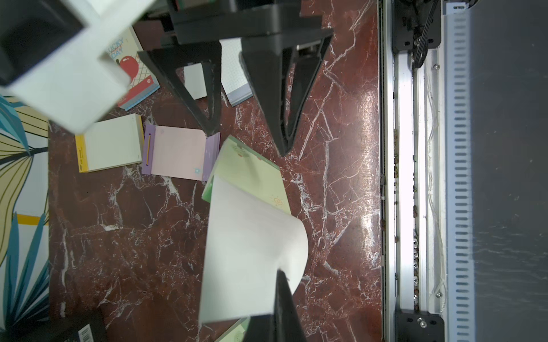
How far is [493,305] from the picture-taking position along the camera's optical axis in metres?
0.309

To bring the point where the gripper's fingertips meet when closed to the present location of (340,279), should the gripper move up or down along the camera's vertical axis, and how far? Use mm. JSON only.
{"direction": "down", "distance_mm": 134}

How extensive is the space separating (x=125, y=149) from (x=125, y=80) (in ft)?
1.302

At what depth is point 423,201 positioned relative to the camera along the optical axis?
0.326m

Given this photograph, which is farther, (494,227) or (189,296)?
(189,296)

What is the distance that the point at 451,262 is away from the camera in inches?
12.53

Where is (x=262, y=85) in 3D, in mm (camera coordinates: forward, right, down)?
(104, -6, -43)

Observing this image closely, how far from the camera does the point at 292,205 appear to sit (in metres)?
0.359

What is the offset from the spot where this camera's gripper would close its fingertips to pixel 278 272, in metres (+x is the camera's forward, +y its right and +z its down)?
(-0.006, 0.003, -0.006)

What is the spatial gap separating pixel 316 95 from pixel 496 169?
313 millimetres

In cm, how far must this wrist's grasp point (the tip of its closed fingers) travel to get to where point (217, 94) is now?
15.8

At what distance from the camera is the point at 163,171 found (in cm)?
38.0

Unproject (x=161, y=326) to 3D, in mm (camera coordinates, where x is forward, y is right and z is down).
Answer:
(393, -229, 300)

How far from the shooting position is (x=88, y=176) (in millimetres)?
420

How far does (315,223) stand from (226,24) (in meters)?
0.321

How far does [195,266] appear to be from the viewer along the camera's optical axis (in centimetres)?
38.4

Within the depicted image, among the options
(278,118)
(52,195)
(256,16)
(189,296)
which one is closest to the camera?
(256,16)

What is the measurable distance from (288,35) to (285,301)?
105 millimetres

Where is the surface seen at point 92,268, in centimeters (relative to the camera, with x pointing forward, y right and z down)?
(41.7, -39.4, 19.9)

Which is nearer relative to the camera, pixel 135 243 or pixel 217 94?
pixel 217 94

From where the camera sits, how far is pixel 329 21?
351mm

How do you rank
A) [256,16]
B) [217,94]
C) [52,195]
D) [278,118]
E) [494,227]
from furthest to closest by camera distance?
[52,195], [494,227], [217,94], [278,118], [256,16]

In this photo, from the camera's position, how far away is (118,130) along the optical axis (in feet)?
1.298

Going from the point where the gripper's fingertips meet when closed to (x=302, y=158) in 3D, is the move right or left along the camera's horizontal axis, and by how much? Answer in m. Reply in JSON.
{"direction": "right", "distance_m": 0.054}

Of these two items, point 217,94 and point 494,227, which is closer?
point 217,94

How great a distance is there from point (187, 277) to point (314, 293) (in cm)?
25.3

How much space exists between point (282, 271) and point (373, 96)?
1.138ft
